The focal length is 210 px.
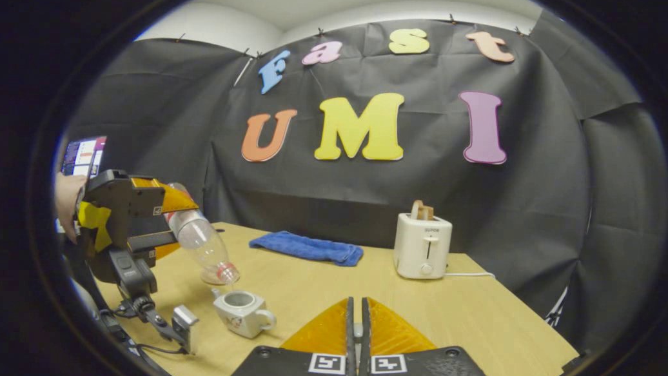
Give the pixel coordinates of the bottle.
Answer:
(204, 245)

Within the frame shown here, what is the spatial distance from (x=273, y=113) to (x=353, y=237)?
77.8 cm

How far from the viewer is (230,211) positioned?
0.983m

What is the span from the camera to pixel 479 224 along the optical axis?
536 millimetres

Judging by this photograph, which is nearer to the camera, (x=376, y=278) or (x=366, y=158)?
(x=376, y=278)

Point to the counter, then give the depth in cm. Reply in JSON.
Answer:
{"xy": [462, 313], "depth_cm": 24.7}

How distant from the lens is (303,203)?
31.77 inches

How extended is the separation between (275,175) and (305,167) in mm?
155

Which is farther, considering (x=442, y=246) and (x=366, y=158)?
(x=366, y=158)

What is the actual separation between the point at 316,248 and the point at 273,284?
255 millimetres

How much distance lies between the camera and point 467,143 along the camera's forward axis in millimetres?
533

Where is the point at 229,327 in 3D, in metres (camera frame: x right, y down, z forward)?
(-0.156, 0.209, 0.190)

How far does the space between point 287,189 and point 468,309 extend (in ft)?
2.552

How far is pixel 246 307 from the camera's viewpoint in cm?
19.7

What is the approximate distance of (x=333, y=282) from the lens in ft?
1.372

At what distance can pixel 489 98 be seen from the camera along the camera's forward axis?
1.578 ft

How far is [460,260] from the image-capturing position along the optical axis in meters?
0.524

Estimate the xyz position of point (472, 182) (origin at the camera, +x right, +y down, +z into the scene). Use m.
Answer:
(0.432, -0.030, 0.539)

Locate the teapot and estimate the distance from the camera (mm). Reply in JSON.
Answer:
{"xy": [242, 313], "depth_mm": 186}

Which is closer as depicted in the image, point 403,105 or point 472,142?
point 472,142
